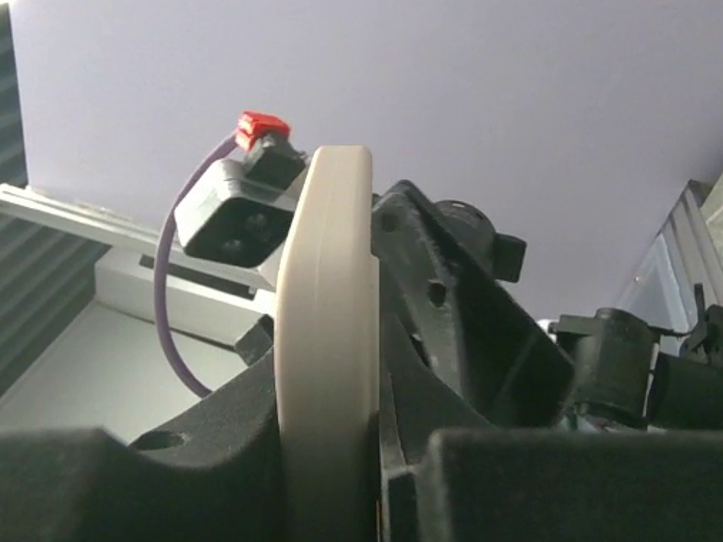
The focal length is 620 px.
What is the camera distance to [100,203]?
92.6cm

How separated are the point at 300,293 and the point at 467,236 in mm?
242

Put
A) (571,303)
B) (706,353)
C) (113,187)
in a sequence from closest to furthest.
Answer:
(706,353) → (571,303) → (113,187)

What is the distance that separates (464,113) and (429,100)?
42 mm

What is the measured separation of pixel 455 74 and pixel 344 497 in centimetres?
65.8

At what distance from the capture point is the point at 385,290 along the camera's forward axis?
24.5 cm

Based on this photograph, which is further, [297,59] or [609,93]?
[297,59]

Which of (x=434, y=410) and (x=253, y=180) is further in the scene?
(x=253, y=180)

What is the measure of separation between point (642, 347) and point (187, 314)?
3.367 metres

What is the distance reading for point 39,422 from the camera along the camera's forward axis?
3117 mm

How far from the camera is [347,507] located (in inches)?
3.22

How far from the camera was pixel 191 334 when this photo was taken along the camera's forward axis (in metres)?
3.695

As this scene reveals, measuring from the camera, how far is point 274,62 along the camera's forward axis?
0.723 meters

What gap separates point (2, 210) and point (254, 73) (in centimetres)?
46.5

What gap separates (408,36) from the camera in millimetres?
667

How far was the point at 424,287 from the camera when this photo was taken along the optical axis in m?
0.225

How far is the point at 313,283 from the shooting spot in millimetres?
87

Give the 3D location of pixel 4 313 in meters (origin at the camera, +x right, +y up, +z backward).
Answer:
(-1.741, -0.203, -3.055)

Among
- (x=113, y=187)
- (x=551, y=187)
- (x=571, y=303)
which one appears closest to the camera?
(x=551, y=187)

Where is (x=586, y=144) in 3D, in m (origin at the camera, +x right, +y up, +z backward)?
(0.259, 0.145, -0.697)

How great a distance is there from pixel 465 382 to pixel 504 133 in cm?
55.6

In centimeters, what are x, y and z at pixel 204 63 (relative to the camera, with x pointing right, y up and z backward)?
(-19.0, 25.2, -74.4)

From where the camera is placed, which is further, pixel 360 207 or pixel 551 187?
pixel 551 187
